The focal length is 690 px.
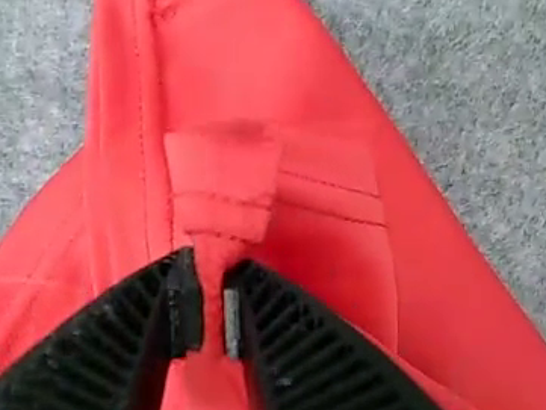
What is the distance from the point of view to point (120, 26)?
0.581 ft

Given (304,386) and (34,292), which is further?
(34,292)

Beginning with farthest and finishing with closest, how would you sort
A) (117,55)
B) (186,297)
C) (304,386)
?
1. (117,55)
2. (186,297)
3. (304,386)

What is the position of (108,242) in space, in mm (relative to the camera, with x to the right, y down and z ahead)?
(-43, 10, 177)

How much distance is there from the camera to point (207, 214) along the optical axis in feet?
0.443

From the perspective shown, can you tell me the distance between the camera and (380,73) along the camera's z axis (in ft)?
0.657

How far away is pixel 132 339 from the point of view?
0.104 meters

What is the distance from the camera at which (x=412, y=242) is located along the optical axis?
186 millimetres

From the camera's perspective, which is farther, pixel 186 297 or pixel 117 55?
pixel 117 55

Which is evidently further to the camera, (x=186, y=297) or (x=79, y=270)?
(x=79, y=270)

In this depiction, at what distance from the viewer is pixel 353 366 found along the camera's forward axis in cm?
9.8

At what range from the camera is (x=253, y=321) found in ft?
0.370

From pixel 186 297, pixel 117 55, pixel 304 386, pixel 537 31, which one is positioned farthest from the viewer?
pixel 537 31

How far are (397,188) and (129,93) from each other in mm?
75

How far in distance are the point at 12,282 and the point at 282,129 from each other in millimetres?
86

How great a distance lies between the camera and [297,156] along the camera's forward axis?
17.8 centimetres

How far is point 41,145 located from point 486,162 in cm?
13.2

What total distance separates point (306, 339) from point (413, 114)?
117mm

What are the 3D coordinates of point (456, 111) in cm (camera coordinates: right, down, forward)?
(5.4, -2.8, 20.6)

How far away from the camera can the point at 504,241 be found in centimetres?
21.9

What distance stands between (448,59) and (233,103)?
68mm

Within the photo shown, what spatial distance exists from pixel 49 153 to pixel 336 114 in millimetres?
83

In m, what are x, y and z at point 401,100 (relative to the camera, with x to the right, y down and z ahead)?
(0.038, -0.031, 0.203)
